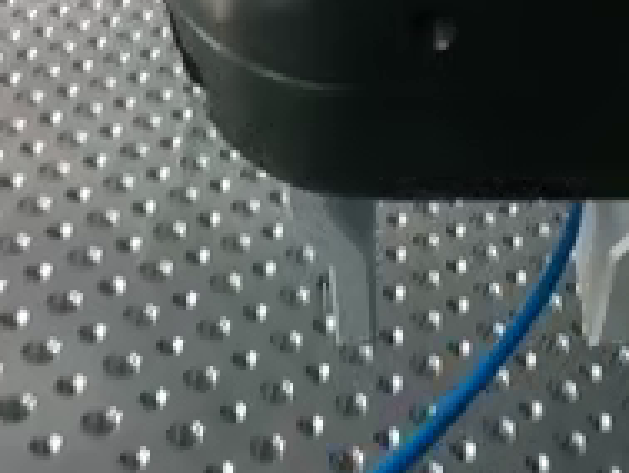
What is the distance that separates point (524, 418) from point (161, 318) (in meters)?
0.103

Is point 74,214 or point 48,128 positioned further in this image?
point 48,128

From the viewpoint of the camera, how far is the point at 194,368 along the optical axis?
0.874ft

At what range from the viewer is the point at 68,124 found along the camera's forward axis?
35.2 cm

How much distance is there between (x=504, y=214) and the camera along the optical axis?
1.153 ft

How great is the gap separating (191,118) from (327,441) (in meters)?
0.158

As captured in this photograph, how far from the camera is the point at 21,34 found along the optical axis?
39.7 centimetres

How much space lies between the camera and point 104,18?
1.383ft

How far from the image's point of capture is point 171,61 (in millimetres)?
401

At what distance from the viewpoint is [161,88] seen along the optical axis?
384mm

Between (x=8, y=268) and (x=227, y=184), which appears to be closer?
(x=8, y=268)

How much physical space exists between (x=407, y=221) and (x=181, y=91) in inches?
4.07

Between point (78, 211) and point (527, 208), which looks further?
point (527, 208)

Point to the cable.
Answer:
(444, 414)

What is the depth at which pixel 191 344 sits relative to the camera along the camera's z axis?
0.896 ft

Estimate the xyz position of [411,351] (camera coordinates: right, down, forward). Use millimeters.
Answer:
(27, 33, 286)

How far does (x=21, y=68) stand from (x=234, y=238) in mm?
116

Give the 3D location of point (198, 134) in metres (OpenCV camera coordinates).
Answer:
(-0.041, -0.036, 0.365)
